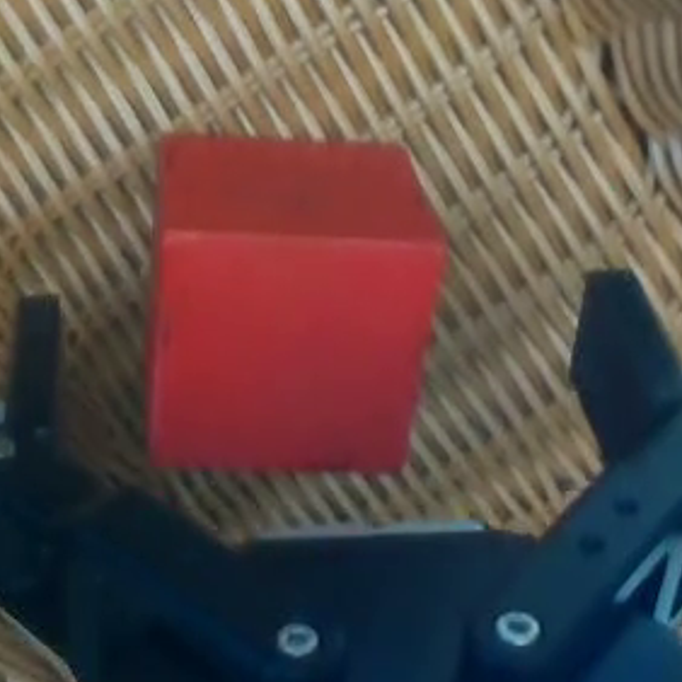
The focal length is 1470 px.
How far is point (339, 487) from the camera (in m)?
0.355
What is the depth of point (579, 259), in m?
0.321
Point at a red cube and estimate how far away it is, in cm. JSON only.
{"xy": [296, 301], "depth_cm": 26.6}
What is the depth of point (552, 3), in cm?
29.2
